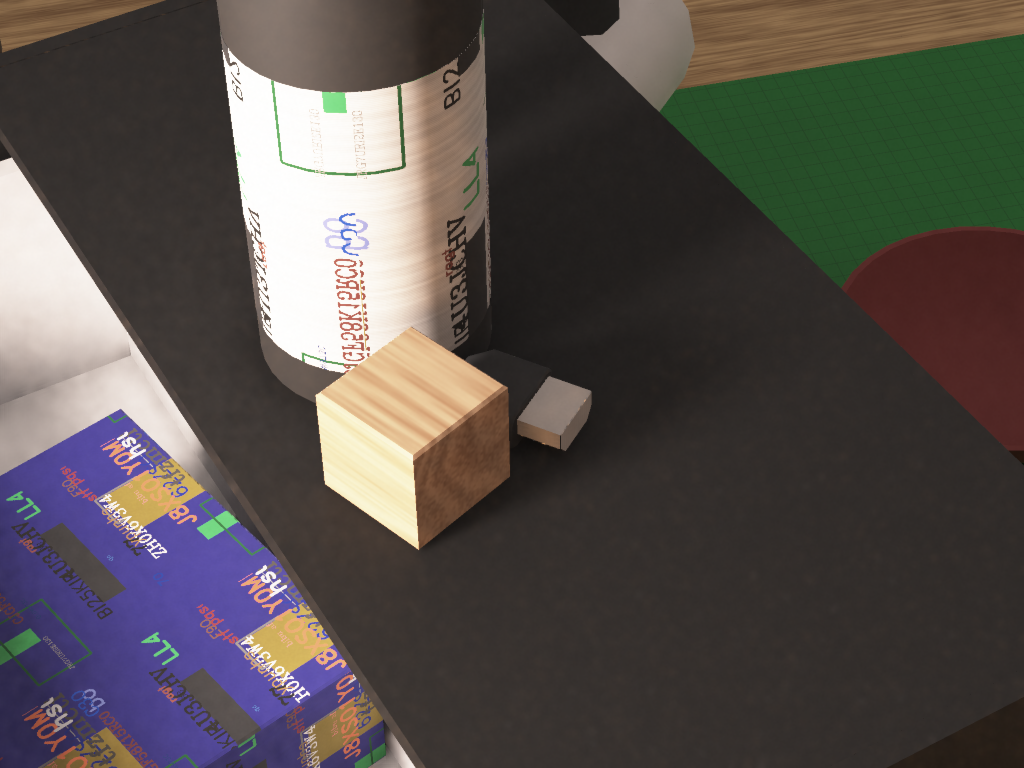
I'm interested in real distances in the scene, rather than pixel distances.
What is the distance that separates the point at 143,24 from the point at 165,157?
0.07 m

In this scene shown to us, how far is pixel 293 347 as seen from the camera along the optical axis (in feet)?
1.99

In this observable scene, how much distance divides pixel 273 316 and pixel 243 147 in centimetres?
5.6

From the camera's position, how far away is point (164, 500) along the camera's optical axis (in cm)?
70.2

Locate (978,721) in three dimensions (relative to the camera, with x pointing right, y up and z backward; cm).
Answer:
(11.4, -8.3, -53.6)

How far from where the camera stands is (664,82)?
3.363ft

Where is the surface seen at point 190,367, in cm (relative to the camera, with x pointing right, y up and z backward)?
(-9.3, 0.5, -63.0)

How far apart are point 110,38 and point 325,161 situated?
0.727 ft

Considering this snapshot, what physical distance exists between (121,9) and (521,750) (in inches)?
94.62

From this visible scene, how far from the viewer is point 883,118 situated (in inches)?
45.84

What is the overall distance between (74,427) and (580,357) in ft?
0.82

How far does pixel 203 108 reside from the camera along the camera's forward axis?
28.26 inches

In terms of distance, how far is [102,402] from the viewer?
2.657ft

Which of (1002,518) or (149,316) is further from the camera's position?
(149,316)

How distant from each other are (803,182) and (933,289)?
11.7 centimetres

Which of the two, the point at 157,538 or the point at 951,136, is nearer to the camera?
the point at 157,538

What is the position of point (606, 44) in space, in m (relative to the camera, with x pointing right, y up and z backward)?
(0.043, 0.154, -0.989)

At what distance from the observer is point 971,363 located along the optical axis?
3.357ft

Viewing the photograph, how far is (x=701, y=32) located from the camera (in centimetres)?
275.8

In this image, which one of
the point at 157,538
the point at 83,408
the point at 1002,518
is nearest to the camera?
the point at 1002,518

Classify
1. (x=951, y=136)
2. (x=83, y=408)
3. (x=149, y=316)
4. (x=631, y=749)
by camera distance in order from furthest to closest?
(x=951, y=136) → (x=83, y=408) → (x=149, y=316) → (x=631, y=749)

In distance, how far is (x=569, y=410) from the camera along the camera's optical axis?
60.0 cm

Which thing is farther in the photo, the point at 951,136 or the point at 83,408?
the point at 951,136
